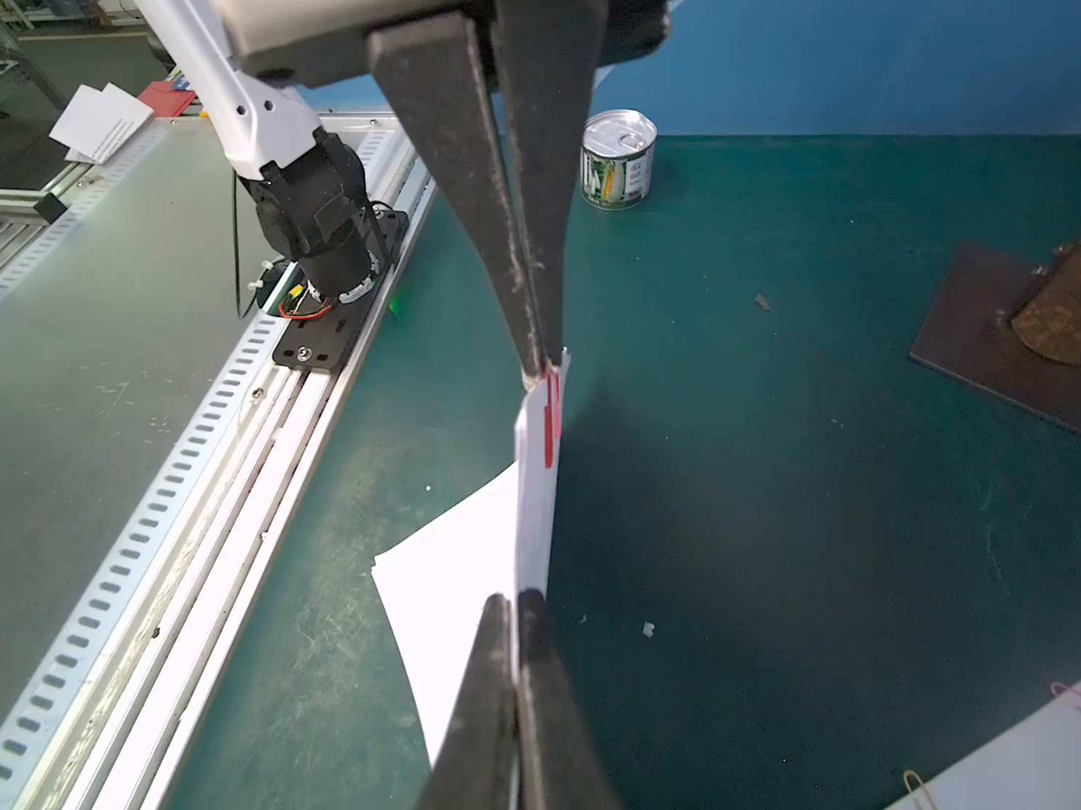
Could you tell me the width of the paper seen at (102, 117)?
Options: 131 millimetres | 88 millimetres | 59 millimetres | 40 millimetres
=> 131 millimetres
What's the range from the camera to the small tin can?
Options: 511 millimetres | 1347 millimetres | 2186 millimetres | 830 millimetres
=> 511 millimetres
